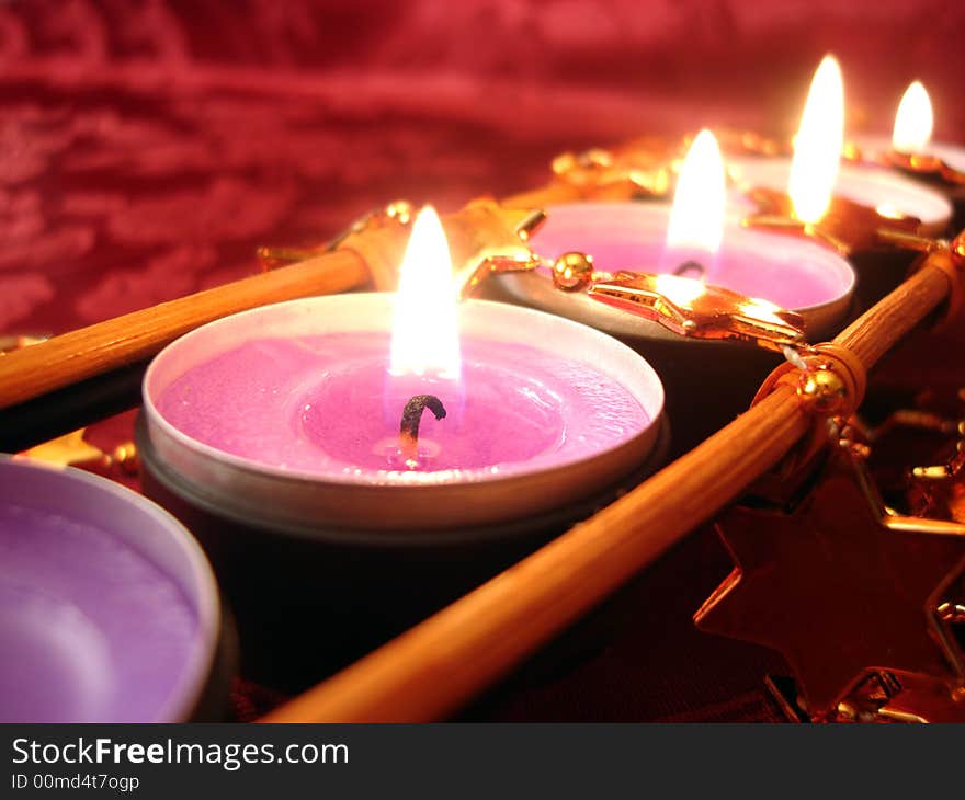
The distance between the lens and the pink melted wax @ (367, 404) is 12.8 cm.
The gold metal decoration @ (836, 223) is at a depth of 17.1 cm.
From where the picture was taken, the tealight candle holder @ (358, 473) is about 10.8 cm away.
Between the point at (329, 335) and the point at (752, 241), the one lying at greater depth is the point at (752, 241).
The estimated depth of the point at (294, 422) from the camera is 12.1 cm.
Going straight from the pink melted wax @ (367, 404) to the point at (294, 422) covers 0.9 cm.
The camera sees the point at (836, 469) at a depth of 12.3 cm.
